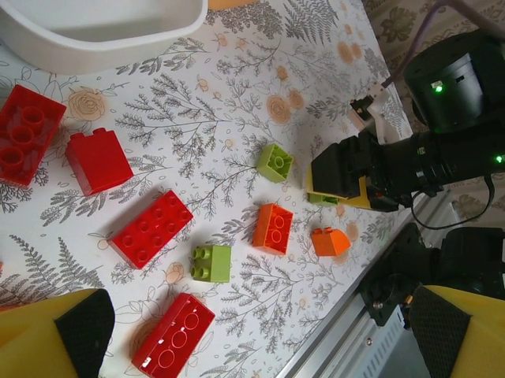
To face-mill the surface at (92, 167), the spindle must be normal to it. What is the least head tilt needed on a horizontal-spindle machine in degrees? 89
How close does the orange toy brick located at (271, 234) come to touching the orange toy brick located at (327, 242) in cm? 5
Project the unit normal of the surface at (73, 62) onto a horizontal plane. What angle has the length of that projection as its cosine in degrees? 11
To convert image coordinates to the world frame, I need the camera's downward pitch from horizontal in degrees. 51
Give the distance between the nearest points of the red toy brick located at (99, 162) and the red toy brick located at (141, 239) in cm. 3
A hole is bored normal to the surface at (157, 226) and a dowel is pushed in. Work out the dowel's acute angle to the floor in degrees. 90
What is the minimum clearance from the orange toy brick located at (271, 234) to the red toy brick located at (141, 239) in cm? 8
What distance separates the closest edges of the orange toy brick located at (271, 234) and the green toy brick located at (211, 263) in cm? 5
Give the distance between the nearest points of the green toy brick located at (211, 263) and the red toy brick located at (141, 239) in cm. 2
